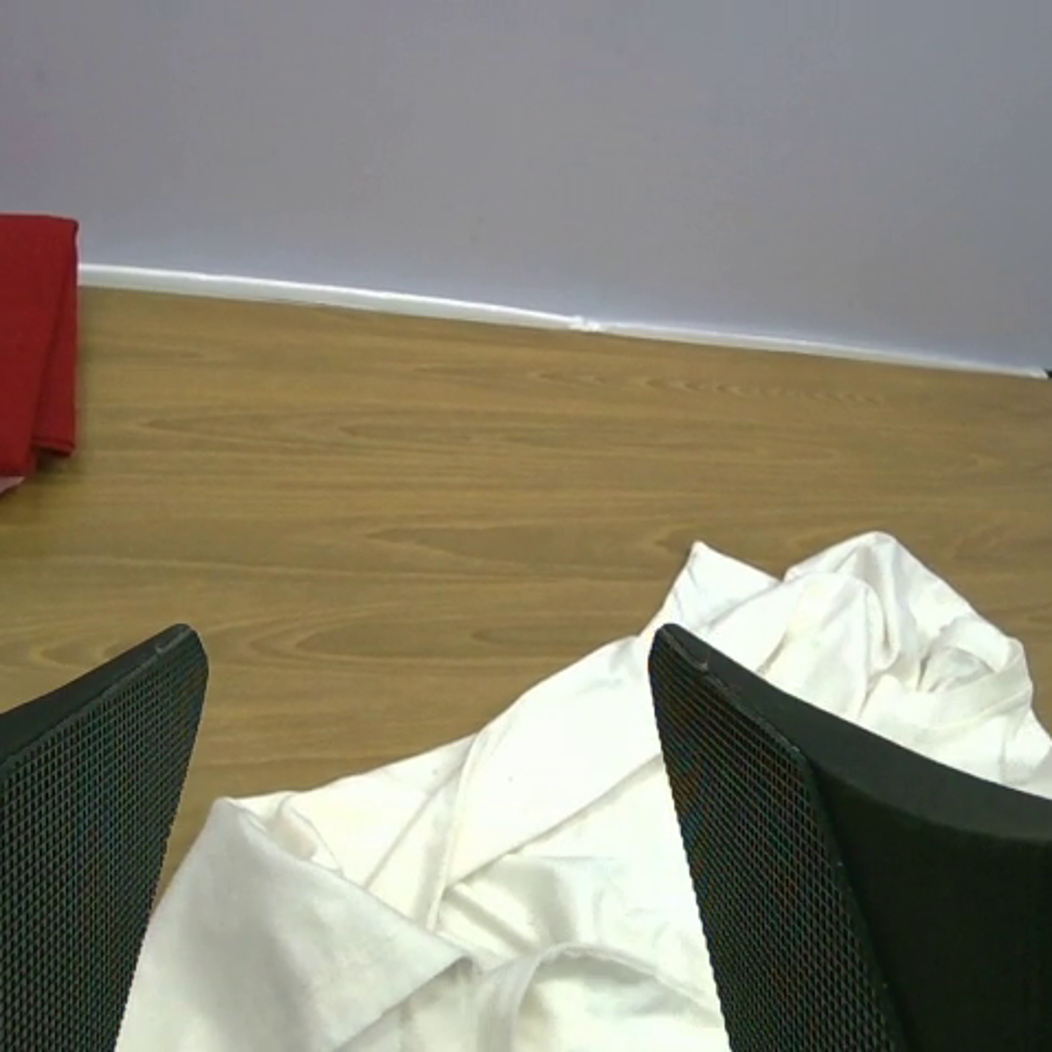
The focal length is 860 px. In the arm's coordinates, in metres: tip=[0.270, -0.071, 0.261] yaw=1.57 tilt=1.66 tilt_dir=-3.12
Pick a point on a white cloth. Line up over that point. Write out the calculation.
White cloth: pixel (479, 894)
Going straight down, the gripper lands at: (313, 986)
Gap right in the picture ≈ 0.070 m
Gap up in the picture ≈ 0.059 m
Picture right, in the arm's axes = (cos(yaw), sin(yaw)) = (cos(1.57), sin(1.57)) = (0.001, 1.000)
Picture up, in the arm's axes = (-sin(yaw), cos(yaw)) = (-1.000, 0.001)
Move = gap right × picture right + gap up × picture up = 0.070 × (0.001, 1.000) + 0.059 × (-1.000, 0.001) = (-0.059, 0.070) m
New position = tip + move = (0.270, -0.071) + (-0.059, 0.070) = (0.211, -0.001) m
Distance to move = √((-0.059)² + 0.070²) = 0.092 m
Lined up before the move (within 0.02 m)? 0.092 ≥ 0.02, so no
